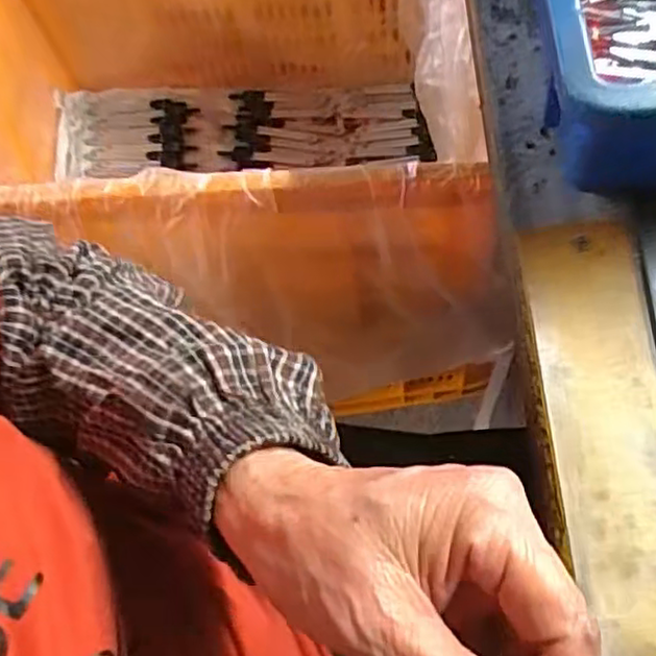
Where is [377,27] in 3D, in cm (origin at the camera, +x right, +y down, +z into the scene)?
(5.6, -32.1, 79.0)

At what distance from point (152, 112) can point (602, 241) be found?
2.208ft

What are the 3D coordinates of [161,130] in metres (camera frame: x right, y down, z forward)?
(-0.191, -0.226, 0.869)

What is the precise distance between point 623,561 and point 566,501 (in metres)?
0.032

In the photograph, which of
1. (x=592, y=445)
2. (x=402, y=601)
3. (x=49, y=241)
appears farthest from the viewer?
(x=49, y=241)

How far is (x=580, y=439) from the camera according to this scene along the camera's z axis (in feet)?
0.941

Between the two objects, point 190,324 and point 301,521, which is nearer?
point 301,521

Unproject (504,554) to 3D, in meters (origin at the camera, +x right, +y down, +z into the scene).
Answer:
(0.047, 0.060, 0.177)

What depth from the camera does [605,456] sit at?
282mm

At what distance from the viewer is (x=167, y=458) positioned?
0.797ft

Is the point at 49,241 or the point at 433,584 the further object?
the point at 49,241

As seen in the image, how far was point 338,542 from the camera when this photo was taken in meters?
0.189

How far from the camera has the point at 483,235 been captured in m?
0.578

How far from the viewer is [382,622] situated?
177mm

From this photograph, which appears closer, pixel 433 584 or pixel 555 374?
pixel 433 584

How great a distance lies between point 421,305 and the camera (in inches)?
25.85

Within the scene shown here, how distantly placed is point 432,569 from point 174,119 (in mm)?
781

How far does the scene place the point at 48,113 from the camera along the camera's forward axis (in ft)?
2.764

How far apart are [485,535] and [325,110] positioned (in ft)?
2.509

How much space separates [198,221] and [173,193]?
0.124ft

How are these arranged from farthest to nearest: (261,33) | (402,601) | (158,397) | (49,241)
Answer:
(261,33) → (49,241) → (158,397) → (402,601)

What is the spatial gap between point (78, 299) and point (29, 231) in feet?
0.175

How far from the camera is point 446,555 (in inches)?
7.14
